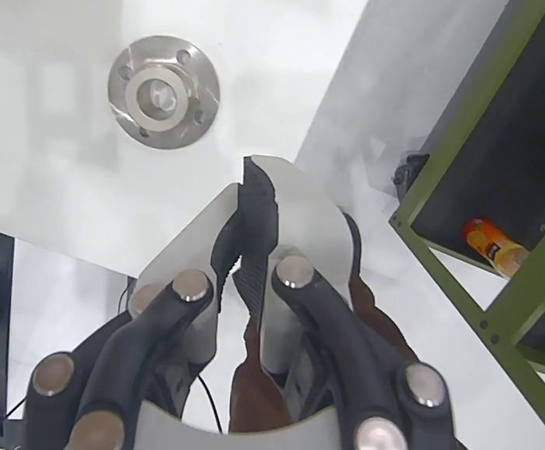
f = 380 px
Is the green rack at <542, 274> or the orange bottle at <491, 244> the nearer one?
green rack
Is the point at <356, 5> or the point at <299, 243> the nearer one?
point at <299, 243>
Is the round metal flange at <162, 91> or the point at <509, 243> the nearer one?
round metal flange at <162, 91>
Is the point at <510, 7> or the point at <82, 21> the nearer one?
point at <82, 21>
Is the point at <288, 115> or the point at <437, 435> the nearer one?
point at <437, 435>
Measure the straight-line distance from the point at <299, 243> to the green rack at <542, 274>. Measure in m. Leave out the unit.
0.485
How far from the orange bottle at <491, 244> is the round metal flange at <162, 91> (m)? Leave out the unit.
0.746
